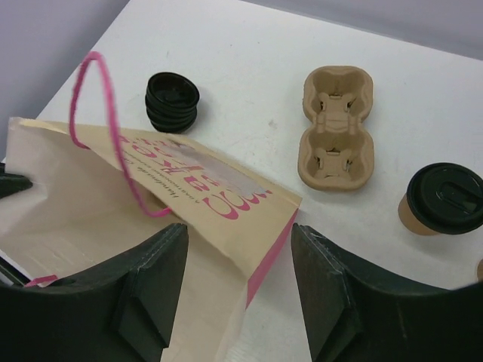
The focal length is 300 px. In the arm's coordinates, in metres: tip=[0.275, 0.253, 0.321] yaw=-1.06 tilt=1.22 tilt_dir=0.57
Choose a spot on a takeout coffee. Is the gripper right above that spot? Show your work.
Takeout coffee: at (443, 200)
Where the gripper would land: (273, 263)
Offset right in the picture ≈ 0.205 m
Offset up in the picture ≈ 0.061 m
Picture right, in the arm's axes = (cos(yaw), sin(yaw)) = (cos(-1.06), sin(-1.06)) = (0.489, -0.872)
Picture up, in the arm's axes = (-sin(yaw), cos(yaw)) = (0.872, 0.489)
Move = offset right × picture right + offset up × picture up = 0.205 × (0.489, -0.872) + 0.061 × (0.872, 0.489) = (0.153, -0.149) m
New position = tip + move = (0.275, 0.253) + (0.153, -0.149) = (0.428, 0.104) m
Length of the move = √(0.153² + (-0.149)²) = 0.214 m
Lined up (within 0.02 m)? 0.214 ≥ 0.02, so no
